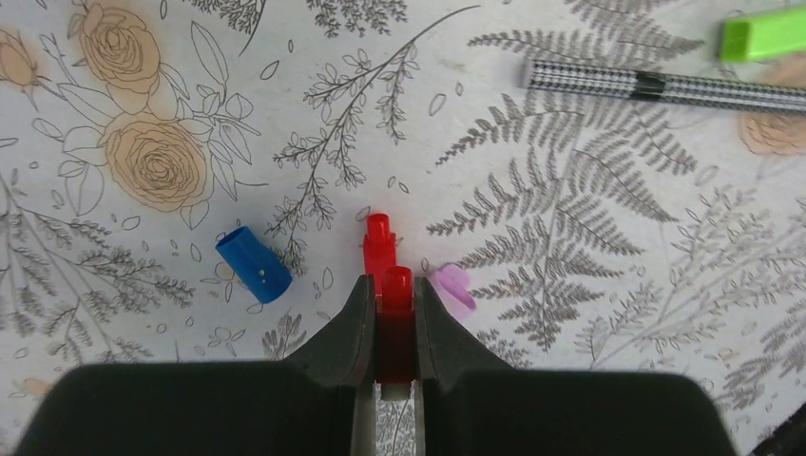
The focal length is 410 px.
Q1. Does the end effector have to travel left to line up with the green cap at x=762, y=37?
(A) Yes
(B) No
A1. B

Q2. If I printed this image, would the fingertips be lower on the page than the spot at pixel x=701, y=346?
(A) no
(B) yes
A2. A

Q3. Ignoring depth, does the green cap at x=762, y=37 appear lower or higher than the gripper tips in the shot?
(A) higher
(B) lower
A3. A

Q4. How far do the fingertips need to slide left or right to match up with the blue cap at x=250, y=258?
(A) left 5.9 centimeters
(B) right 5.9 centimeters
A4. A

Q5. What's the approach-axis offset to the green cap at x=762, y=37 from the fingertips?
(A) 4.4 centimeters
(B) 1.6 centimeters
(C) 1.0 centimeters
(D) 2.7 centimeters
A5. A

